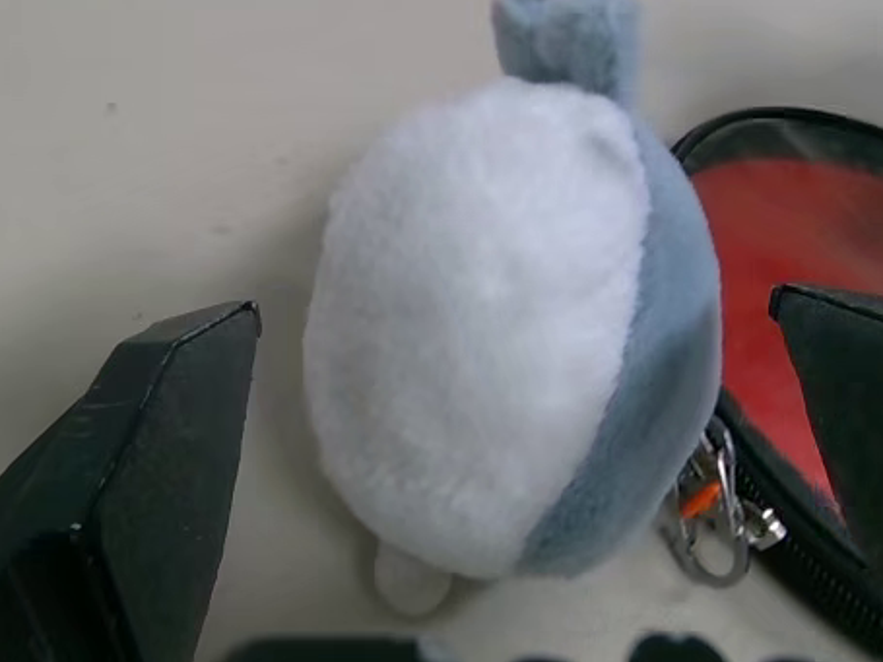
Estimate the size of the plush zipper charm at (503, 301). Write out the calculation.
Real size ~ 7.0 cm
Edges: (451, 99), (575, 574)
Apparent size = sqrt((575 - 451)**2 + (574 - 99)**2) = 491 px
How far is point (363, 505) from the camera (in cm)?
11.0
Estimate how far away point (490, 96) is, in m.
0.111
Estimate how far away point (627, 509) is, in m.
0.106
